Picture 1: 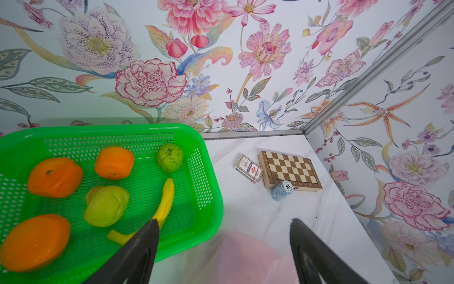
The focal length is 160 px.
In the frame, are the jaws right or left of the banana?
Right.
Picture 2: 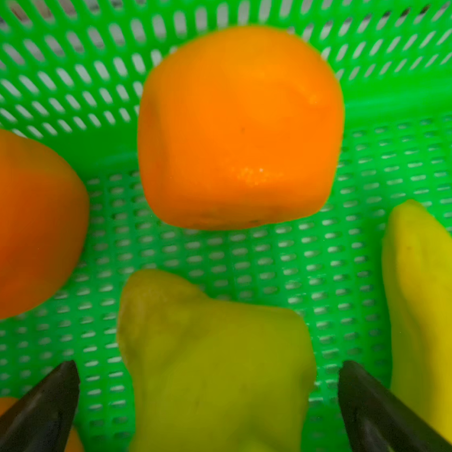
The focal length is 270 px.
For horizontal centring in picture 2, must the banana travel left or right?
Left.
